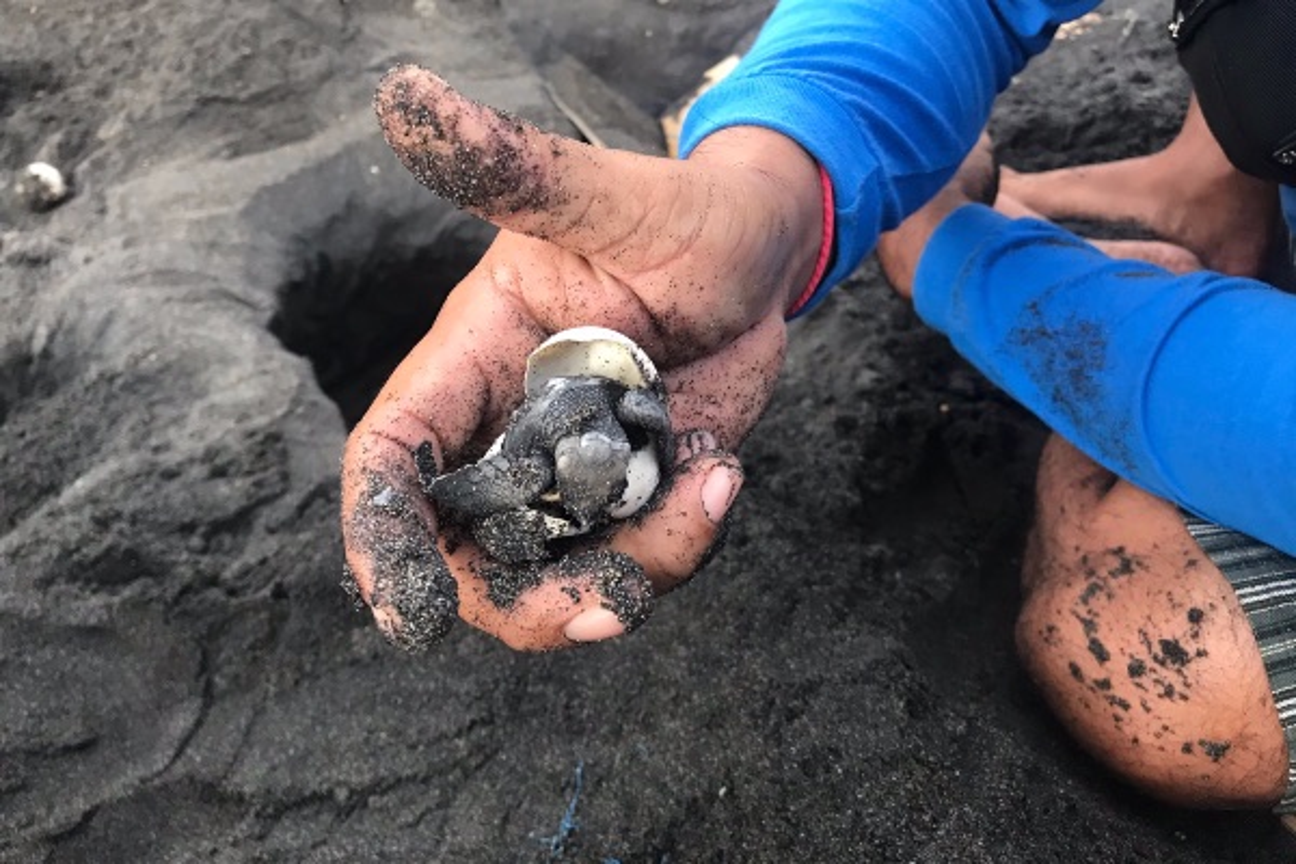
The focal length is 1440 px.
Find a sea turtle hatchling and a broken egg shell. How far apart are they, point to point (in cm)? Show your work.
Sea turtle hatchling: pixel (564, 450), depth ≈ 35.7 cm
Broken egg shell: pixel (590, 359), depth ≈ 38.9 cm
Gap across the image ≈ 2.5 cm
Depth gap = 38.9 - 35.7 = 3.2 cm
Straight-line distance = √(gap across the image² + depth gap²) = √(2.5² + 3.2²) = 4.1 cm
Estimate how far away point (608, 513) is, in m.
0.36
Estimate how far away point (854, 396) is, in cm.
53.4
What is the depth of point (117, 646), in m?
0.43
